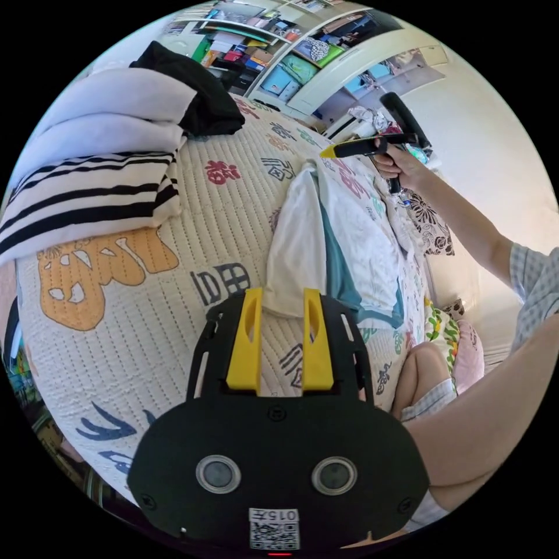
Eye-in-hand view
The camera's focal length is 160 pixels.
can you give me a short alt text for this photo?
a person sits on a bed with handheld grippers, with clothes laid out in front of them.
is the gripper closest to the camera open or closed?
it's open
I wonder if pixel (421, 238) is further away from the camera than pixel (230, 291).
Yes
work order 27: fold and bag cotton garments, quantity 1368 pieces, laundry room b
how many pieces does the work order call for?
the work order calls for 1368 pieces.
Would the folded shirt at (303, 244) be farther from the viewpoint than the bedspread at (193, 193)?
Yes
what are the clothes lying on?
they're on a bed with a pale quilted cover that has colorful characters on it.
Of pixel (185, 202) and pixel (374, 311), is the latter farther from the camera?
Yes
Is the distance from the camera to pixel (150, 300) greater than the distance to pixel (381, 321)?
No
